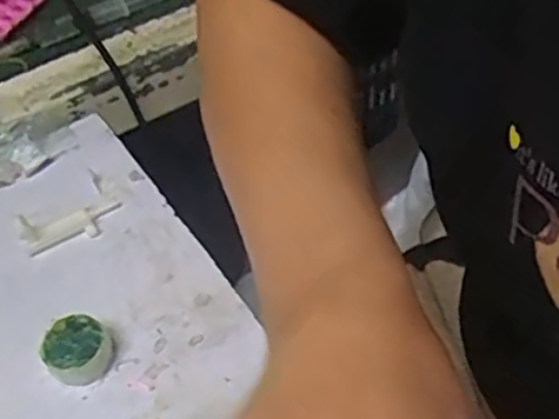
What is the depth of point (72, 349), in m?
0.369
